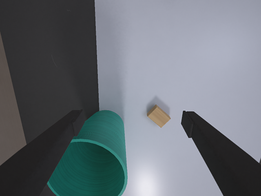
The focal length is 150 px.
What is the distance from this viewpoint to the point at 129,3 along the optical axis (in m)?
0.212

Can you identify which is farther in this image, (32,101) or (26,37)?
(32,101)

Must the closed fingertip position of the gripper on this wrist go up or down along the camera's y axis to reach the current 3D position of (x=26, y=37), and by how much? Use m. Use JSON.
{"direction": "up", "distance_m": 0.112}

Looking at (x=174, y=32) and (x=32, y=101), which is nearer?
(x=174, y=32)

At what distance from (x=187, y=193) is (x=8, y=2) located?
449 millimetres

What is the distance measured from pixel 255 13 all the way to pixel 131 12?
0.171m

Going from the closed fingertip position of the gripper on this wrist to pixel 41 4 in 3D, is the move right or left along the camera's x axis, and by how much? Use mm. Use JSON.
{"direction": "left", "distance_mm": 131}

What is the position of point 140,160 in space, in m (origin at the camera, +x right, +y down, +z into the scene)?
(0.018, 0.120, 0.286)

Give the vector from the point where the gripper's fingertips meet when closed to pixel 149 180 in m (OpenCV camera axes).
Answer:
(0.035, 0.144, 0.150)

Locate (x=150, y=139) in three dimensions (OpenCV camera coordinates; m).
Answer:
(0.036, 0.075, 0.271)

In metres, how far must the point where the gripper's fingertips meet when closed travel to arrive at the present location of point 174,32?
0.148

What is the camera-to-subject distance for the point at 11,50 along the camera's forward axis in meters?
0.239

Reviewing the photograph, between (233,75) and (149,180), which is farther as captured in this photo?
(149,180)

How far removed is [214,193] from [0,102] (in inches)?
31.14

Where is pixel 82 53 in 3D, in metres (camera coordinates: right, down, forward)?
(-0.074, -0.070, 0.235)

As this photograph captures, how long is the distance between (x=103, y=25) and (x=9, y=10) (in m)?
0.141

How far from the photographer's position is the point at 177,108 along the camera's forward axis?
0.252 m

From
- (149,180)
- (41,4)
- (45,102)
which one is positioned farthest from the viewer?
(149,180)

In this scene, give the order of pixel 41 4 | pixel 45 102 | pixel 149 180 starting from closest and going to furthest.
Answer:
pixel 41 4 < pixel 45 102 < pixel 149 180

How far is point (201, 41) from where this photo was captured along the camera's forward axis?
0.221m

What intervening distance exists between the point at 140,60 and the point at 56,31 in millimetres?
134

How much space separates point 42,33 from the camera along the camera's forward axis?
0.230 m

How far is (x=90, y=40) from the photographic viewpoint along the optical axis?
229 millimetres

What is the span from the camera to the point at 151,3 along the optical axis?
210 millimetres

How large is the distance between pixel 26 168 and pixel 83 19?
209mm

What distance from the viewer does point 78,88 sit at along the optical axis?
0.252 meters

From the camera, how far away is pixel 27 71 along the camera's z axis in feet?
0.814
